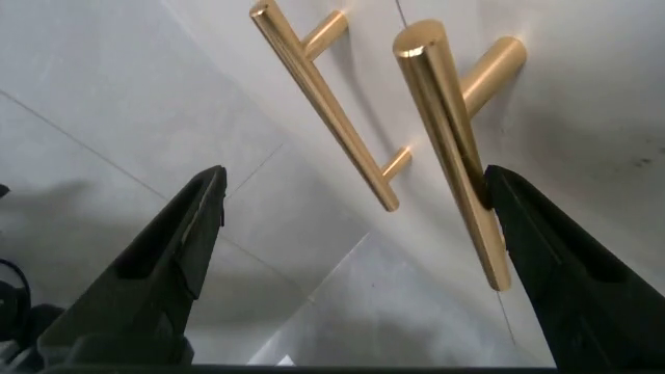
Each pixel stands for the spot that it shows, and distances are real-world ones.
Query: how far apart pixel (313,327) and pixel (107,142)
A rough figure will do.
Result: 23 in.
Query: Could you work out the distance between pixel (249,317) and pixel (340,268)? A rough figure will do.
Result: 10 in.
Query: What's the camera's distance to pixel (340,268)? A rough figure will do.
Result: 34 in.
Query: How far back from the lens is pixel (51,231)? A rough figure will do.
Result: 19 in.
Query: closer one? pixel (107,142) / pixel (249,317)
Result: Pixel (107,142).
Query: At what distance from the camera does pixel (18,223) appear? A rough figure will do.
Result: 18 in.
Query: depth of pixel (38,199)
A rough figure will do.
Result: 18 in.
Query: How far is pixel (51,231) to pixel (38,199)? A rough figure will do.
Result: 2 in.
